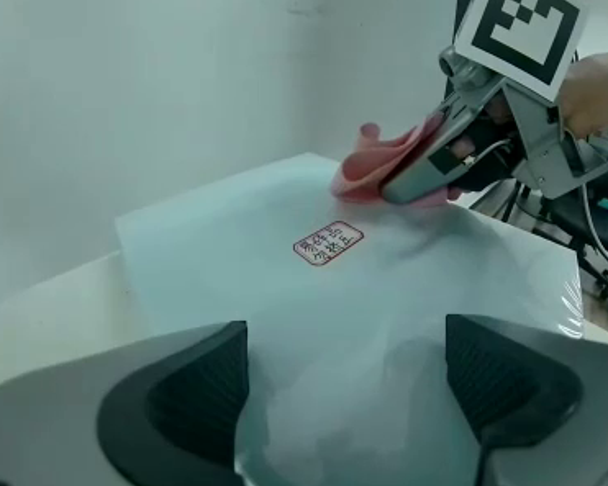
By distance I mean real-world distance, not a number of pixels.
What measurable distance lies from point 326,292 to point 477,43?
15.2 centimetres

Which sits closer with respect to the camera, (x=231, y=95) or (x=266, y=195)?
(x=266, y=195)

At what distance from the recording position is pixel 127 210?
410mm

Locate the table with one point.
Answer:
(49, 318)

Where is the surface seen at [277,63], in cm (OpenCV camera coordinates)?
(-6.2, -34.6, 41.0)

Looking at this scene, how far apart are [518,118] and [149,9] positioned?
486mm

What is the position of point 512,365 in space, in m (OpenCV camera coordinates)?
(0.053, 0.036, 0.050)

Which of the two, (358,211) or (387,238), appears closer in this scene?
(387,238)

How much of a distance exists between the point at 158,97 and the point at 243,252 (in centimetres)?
37.3

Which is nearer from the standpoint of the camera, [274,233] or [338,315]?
[338,315]

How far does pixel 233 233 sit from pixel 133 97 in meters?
0.359

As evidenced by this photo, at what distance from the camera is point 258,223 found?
0.156 m

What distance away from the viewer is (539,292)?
0.105 metres

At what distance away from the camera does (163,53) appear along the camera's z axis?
30.6 cm

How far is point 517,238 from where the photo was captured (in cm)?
12.8

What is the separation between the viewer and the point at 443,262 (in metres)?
0.126

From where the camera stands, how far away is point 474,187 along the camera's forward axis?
0.573ft

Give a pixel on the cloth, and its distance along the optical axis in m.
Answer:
(371, 164), 0.168 m

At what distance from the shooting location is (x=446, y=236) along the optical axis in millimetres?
138
